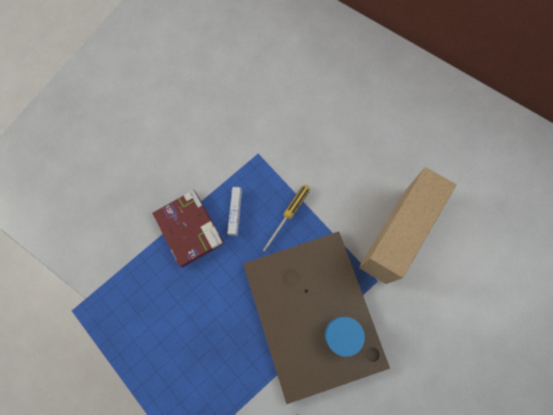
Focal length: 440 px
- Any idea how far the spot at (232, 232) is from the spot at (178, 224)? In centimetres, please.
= 8
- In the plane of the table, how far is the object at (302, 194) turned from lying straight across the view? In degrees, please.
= 56
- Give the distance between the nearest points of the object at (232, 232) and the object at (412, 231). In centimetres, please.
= 18
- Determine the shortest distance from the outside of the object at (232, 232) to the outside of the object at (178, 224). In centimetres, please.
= 1
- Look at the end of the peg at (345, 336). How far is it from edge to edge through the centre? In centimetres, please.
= 5
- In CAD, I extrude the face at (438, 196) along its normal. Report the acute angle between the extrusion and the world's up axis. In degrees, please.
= 0
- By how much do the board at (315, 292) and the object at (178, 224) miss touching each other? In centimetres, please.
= 4
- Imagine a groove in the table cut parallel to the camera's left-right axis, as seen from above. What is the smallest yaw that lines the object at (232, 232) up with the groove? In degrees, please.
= 86
